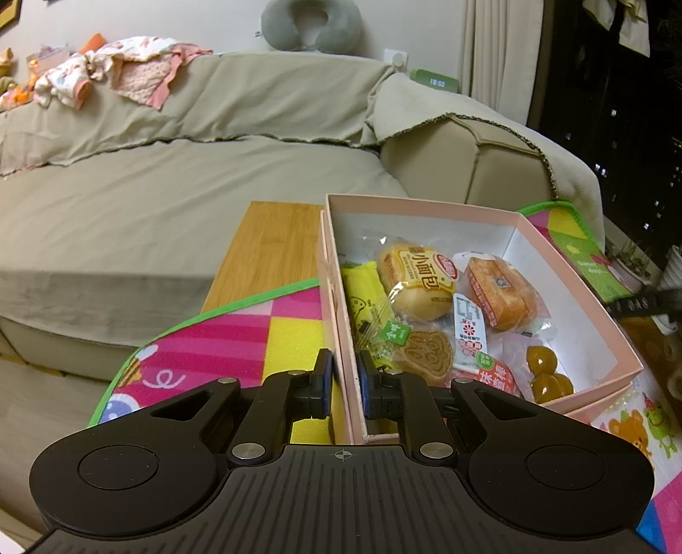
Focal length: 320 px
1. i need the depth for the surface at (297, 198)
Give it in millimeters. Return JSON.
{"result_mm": 539}
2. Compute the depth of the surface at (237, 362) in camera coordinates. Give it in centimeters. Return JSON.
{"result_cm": 18.9}
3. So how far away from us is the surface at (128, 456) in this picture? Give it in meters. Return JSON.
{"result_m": 0.049}
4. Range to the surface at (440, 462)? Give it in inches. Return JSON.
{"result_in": 2.2}
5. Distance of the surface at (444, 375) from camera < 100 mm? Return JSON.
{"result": false}
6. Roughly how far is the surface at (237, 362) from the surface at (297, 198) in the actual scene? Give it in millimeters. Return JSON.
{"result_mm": 400}
